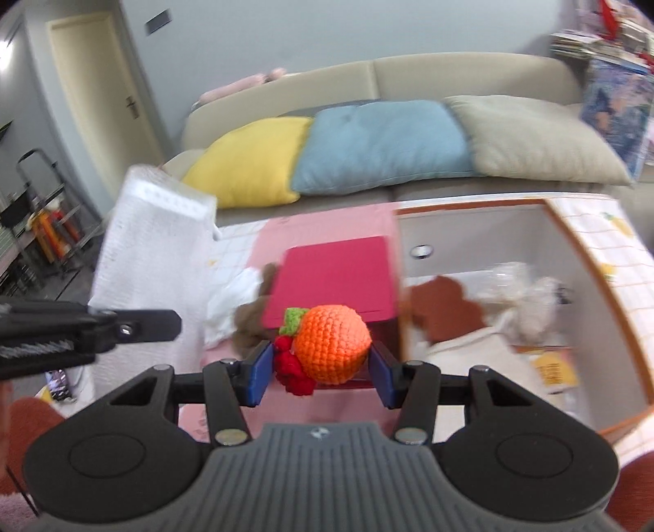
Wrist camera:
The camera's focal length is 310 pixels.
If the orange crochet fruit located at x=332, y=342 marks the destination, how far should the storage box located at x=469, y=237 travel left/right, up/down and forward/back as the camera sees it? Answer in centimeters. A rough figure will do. left: 19 centimetres / down: 8 centimetres / back: 25 centimetres
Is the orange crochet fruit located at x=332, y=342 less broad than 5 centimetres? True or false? true
